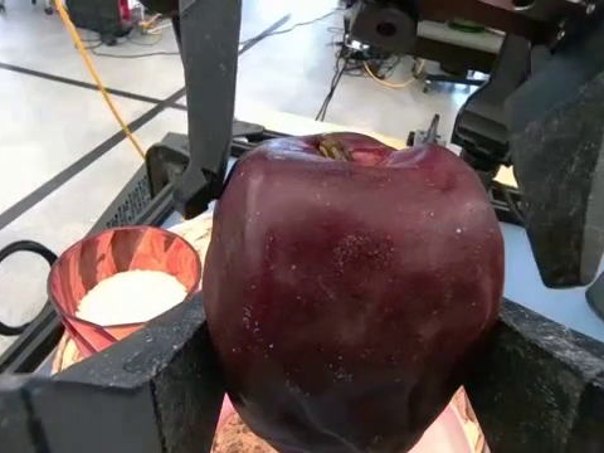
Q: Tell me the distance from the camera to the spot at pixel column 296, row 342.
A: About 73 mm
Q: closest to cam between the spot at pixel column 369, row 123 and the spot at pixel column 350, row 206?
A: The spot at pixel column 350, row 206
Q: What is the true 3D distance from the fruit near column 234, row 341 to the spot at pixel column 369, row 123?
A: About 2801 mm
Q: So which is further, the spot at pixel column 96, row 32 or the fruit near column 234, row 341?
A: The spot at pixel column 96, row 32
Q: What's the depth of the spot at pixel column 529, row 120 in this frame?
A: About 124 mm
Q: Determine whether the spot at pixel column 62, row 165 is located at a distance greater than 1300 mm from the camera.
A: Yes
Q: From this vantage point, how far off is the spot at pixel column 308, row 61?
A: About 3559 mm
